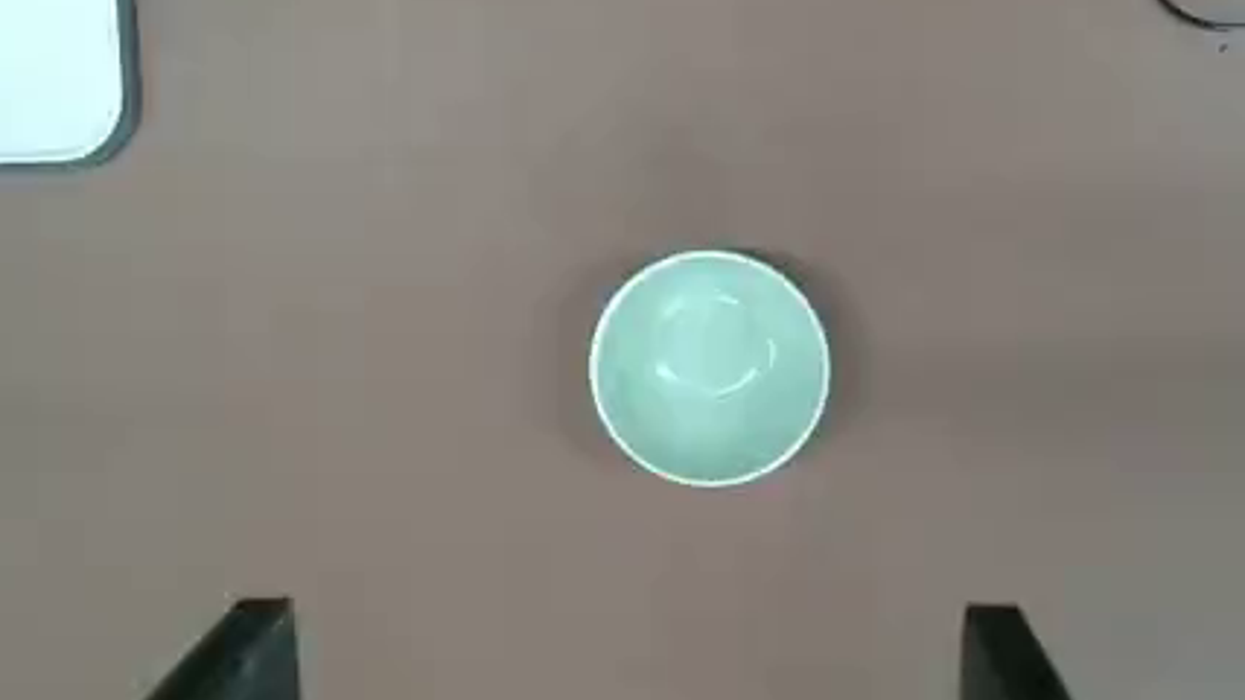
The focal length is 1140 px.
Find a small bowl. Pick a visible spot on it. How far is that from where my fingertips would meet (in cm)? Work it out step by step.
Where the fingertips would meet: at (636, 622), depth ≈ 15.6 cm
Small bowl: at (712, 371), depth ≈ 61.2 cm
Forward = object depth - fingertip depth = 61.2 - 15.6 = 45.6 cm
Right of the fingertips ≈ 1.7 cm
Down from the fingertips ≈ 1.2 cm
Straight-line distance = √(forward² + right² + down²) = √(45.6² + 1.7² + 1.2²) = 45.6 cm
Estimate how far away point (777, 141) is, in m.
0.611
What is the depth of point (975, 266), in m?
0.613
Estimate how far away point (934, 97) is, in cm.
60.4
